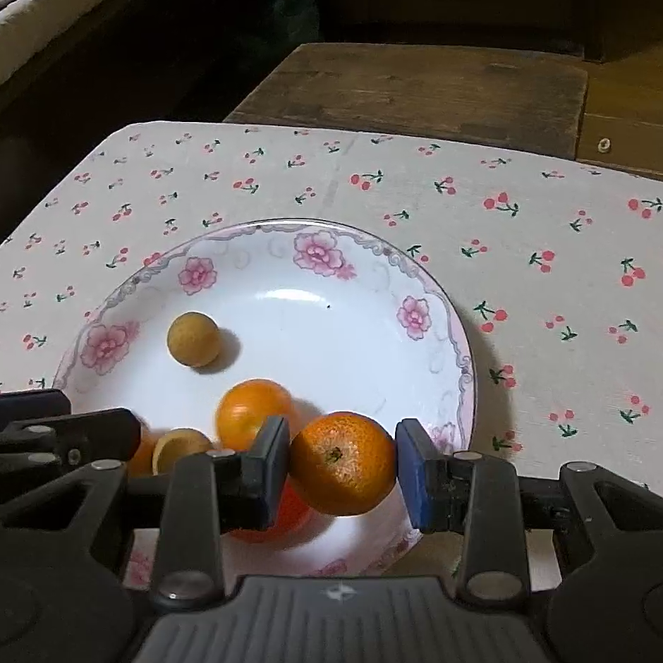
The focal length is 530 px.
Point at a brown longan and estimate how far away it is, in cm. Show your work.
Pixel: (194, 340)
Endpoints: (174, 320), (215, 361)
Span in pixels = √((215 − 174)² + (361 − 320)²) = 58 px
Real span ≈ 2.7 cm
Depth = focal length × real span ÷ span in pixels = 530 × 2.7 ÷ 58 = 24.7 cm
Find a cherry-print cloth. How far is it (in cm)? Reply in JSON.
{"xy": [652, 312], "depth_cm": 21.6}
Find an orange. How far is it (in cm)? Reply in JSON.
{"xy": [343, 463], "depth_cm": 12.8}
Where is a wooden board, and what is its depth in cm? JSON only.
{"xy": [420, 93], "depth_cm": 38.3}
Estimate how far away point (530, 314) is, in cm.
23.3
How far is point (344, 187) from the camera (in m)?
0.308
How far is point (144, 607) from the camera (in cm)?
5.2
